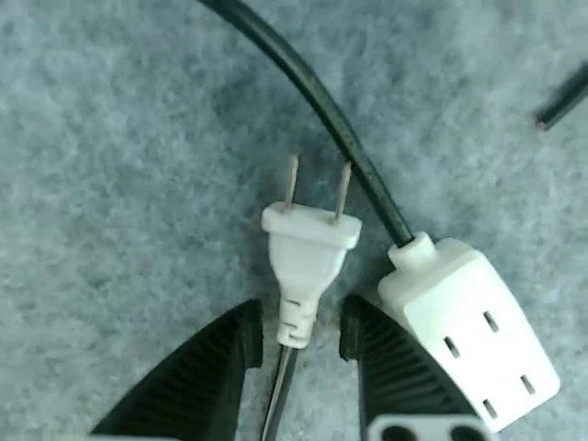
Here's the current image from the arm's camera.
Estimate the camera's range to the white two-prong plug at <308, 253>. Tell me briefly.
Maybe 9.7 cm.
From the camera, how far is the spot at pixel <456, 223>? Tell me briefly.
Around 11.4 cm.
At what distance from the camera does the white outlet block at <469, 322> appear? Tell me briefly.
Roughly 10.1 cm.
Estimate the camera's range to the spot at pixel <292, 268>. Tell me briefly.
Looks like 9.9 cm.
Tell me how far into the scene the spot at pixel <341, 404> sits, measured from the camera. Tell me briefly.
12.9 cm, roughly.
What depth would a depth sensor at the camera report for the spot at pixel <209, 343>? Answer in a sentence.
It's 9.8 cm away.
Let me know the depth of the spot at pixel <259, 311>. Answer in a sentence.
It's roughly 11.4 cm from the lens.
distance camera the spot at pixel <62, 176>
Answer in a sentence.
It's roughly 10.3 cm from the lens.
